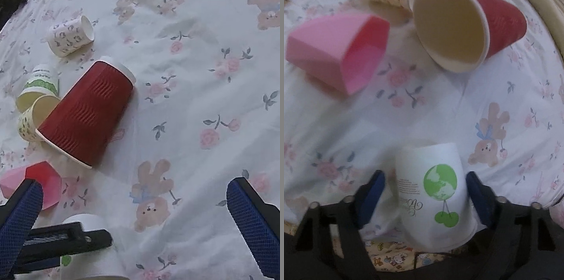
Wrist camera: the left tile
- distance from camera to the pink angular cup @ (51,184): 32 cm
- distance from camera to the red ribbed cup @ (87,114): 28 cm
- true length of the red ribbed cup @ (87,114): 12 cm
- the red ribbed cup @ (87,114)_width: 8 cm
